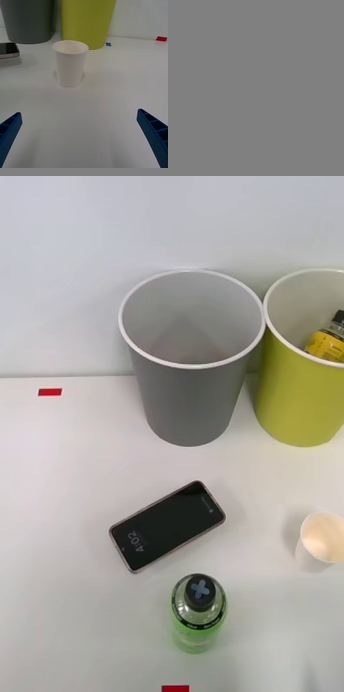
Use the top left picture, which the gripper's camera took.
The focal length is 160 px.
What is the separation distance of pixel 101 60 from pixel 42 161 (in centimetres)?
32.6

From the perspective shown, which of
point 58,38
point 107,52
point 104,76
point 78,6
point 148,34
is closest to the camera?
point 104,76

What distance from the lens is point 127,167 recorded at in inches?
8.17

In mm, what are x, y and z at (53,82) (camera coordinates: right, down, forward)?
(-66, -3, 343)

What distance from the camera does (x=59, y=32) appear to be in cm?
64.6

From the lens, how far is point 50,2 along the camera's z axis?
478 mm

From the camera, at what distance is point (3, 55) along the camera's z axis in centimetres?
34.9

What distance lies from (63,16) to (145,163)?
43.8 cm

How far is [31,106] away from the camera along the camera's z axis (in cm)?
27.7

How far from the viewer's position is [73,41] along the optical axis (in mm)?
330

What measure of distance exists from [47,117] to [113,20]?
1.683ft

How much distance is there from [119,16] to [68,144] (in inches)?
21.72

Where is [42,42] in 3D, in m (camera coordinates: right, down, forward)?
(-0.147, -0.147, 0.532)

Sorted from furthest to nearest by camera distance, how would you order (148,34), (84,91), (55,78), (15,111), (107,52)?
(148,34)
(107,52)
(55,78)
(84,91)
(15,111)

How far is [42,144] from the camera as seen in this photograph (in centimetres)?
22.1

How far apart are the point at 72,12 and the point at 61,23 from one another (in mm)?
80

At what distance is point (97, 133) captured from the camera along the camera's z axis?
0.24m

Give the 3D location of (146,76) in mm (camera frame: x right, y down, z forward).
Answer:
(159, -20, 403)

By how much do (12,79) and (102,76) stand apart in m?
0.21

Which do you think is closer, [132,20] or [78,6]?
[78,6]

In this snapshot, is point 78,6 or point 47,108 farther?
point 78,6

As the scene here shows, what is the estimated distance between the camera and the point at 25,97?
29.4 centimetres

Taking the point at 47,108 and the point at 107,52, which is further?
the point at 107,52
